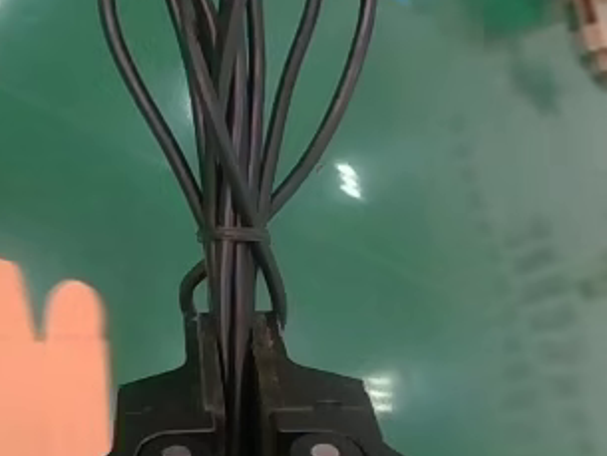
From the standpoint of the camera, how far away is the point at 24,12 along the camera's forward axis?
2.411 ft

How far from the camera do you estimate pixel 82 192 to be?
70.8 centimetres

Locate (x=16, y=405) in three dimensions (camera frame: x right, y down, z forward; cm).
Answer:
(-16.6, 10.2, 47.8)

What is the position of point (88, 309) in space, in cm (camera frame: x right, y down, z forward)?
(-14.0, 5.2, 54.7)

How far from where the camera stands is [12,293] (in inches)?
19.85

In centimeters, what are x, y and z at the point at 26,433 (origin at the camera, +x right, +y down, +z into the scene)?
(-16.0, 11.8, 47.7)

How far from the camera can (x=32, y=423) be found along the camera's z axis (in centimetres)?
48.3

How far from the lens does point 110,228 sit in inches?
28.40

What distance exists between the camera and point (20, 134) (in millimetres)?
670

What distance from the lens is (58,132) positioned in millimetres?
710

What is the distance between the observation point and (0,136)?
2.126ft

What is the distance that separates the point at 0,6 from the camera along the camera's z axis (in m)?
0.708
